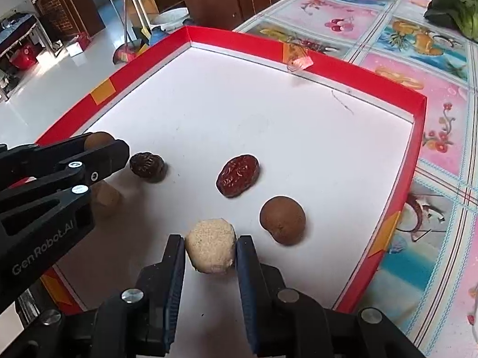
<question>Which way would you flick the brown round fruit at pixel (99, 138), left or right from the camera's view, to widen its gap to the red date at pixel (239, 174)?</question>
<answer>Left.</answer>
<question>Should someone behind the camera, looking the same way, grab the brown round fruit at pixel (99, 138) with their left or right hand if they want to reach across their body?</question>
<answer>Right.</answer>
